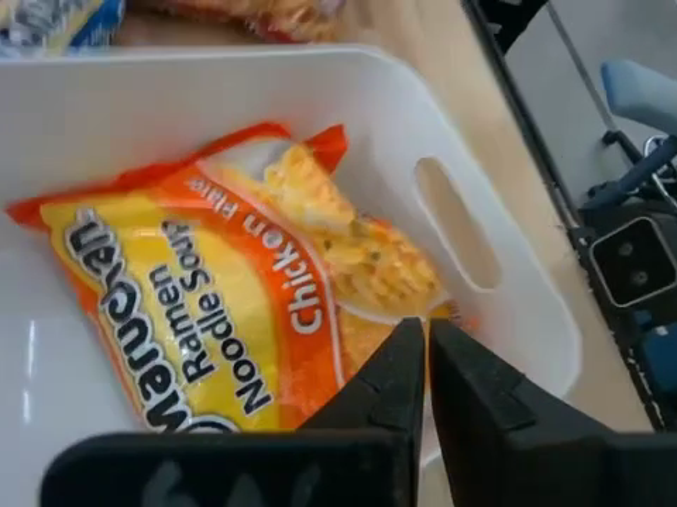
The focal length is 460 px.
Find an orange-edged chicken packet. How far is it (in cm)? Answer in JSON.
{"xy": [247, 288], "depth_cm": 13.9}
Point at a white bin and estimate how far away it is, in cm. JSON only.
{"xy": [44, 124], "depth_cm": 12.9}
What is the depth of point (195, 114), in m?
0.15
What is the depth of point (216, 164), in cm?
15.5
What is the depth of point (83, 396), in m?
0.15
